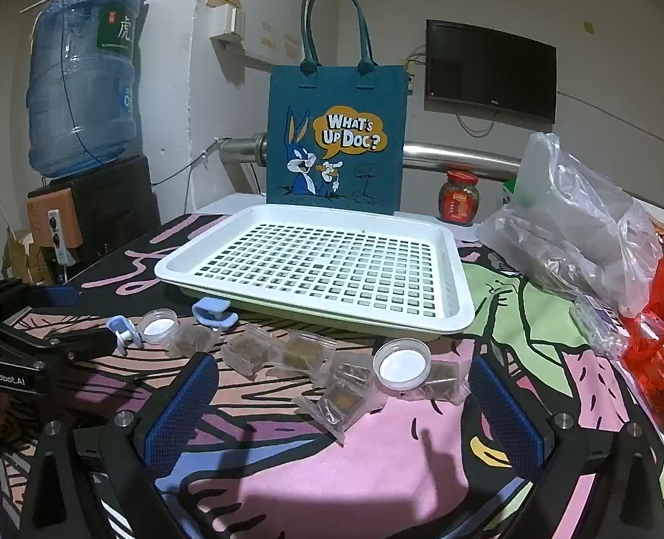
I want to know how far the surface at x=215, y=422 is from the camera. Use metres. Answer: 0.169 m
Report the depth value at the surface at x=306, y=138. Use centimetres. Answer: 53.3 cm
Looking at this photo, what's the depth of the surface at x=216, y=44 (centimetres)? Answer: 51.1 cm
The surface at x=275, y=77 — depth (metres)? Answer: 0.476 m
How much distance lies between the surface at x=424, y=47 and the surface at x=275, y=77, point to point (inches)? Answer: 50.7 in
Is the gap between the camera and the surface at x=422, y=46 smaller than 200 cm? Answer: yes
